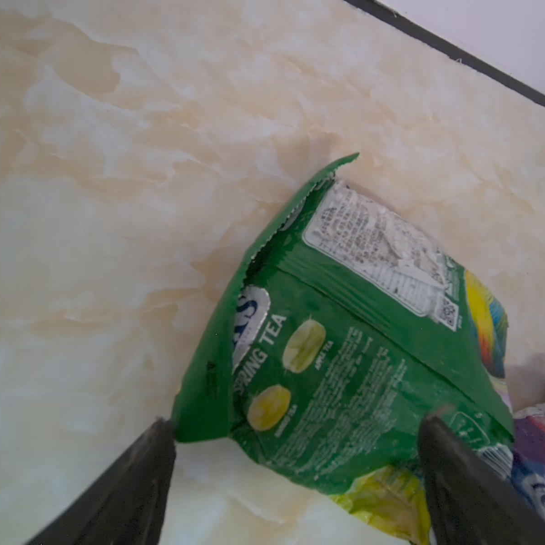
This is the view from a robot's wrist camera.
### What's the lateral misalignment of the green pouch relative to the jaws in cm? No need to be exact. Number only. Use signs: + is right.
2

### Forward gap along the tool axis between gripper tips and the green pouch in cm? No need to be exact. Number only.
2

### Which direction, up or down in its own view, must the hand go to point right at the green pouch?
up

